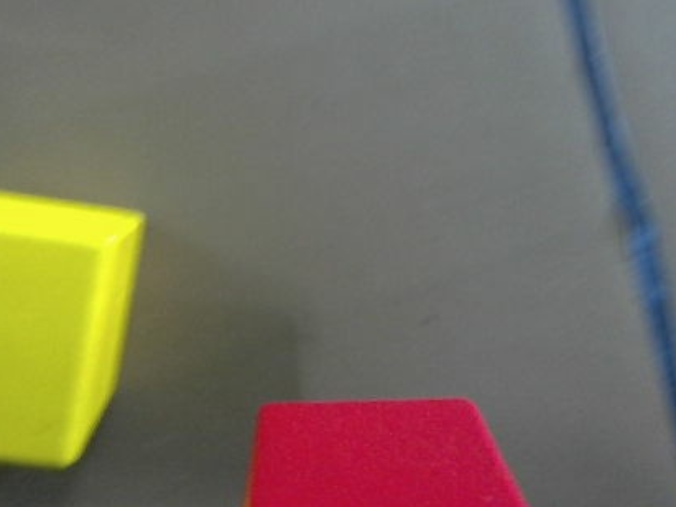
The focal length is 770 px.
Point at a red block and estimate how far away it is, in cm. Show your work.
Pixel: (374, 476)
Opposite edges: (250, 475), (512, 475)
Apparent size = 512 − 250 = 262 px
True size ≈ 5.0 cm
Distance = focal length × true size ÷ apparent size = 770 × 5.0 ÷ 262 = 14.7 cm
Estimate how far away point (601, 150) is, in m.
0.228
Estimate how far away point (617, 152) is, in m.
0.229
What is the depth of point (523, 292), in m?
0.225
